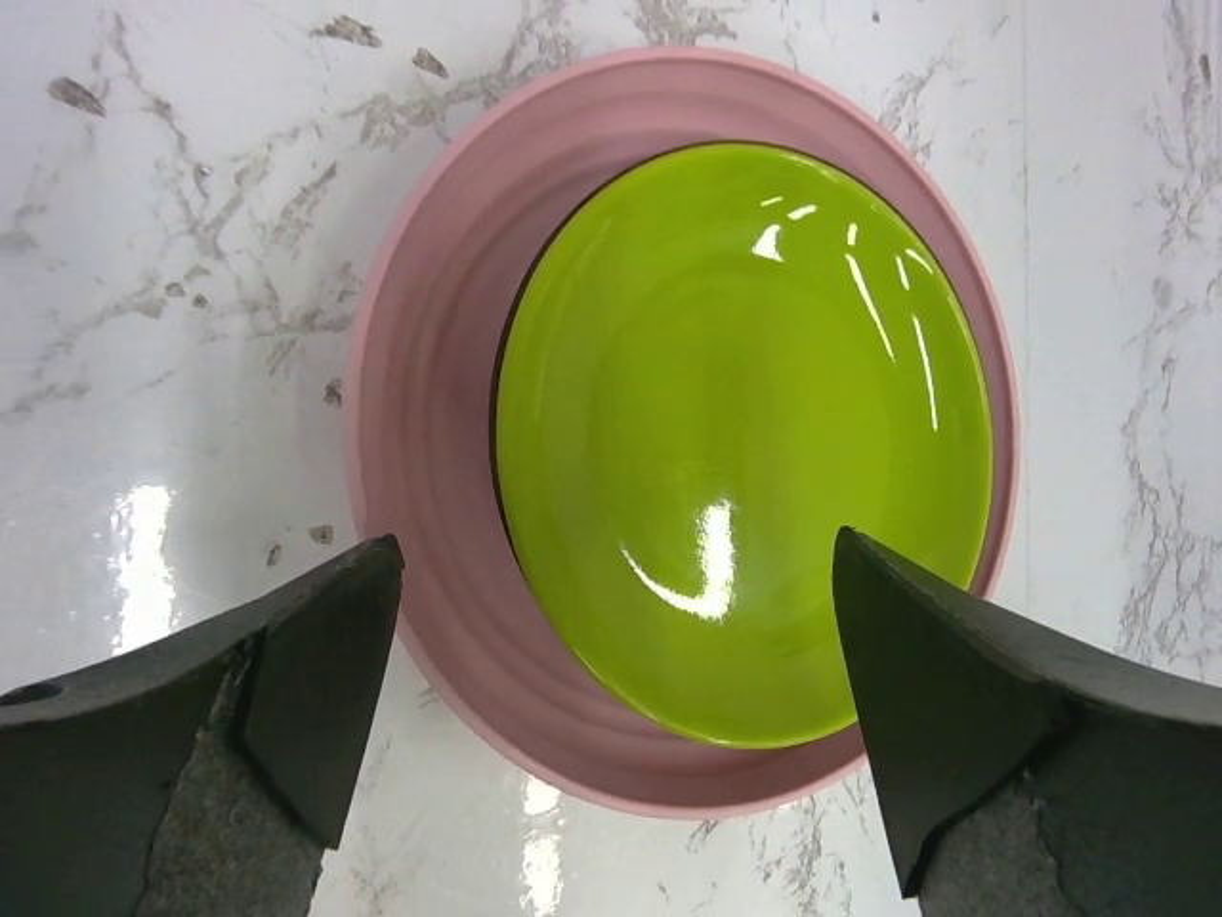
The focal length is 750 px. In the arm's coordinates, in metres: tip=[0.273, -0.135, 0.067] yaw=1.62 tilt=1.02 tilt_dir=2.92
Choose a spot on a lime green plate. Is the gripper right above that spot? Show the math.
Lime green plate: pixel (745, 423)
Going straight down, the gripper lands at: (567, 550)
Offset right in the picture ≈ 0.054 m
Offset up in the picture ≈ 0.033 m
Picture right, in the arm's axes = (cos(yaw), sin(yaw)) = (cos(1.62), sin(1.62)) = (-0.049, 0.999)
Picture up, in the arm's axes = (-sin(yaw), cos(yaw)) = (-0.999, -0.049)
Move = offset right × picture right + offset up × picture up = 0.054 × (-0.049, 0.999) + 0.033 × (-0.999, -0.049) = (-0.036, 0.052) m
Goal = tip + move = (0.273, -0.135) + (-0.036, 0.052) = (0.237, -0.083) m
Distance to move = √((-0.036)² + 0.052²) = 0.063 m
Lined up (within 0.02 m)? 0.063 ≥ 0.02, so no
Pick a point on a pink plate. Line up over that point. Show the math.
Pink plate: pixel (430, 402)
Going straight down, the gripper lands at: (567, 550)
Offset right in the picture ≈ -0.031 m
Offset up in the picture ≈ 0.034 m
Picture right, in the arm's axes = (cos(yaw), sin(yaw)) = (cos(1.62), sin(1.62)) = (-0.049, 0.999)
Picture up, in the arm's axes = (-sin(yaw), cos(yaw)) = (-0.999, -0.049)
Move = offset right × picture right + offset up × picture up = -0.031 × (-0.049, 0.999) + 0.034 × (-0.999, -0.049) = (-0.032, -0.033) m
Goal = tip + move = (0.273, -0.135) + (-0.032, -0.033) = (0.241, -0.168) m
Distance to move = √((-0.032)² + (-0.033)²) = 0.046 m
Already lined up (within 0.02 m)? 0.046 ≥ 0.02, so no
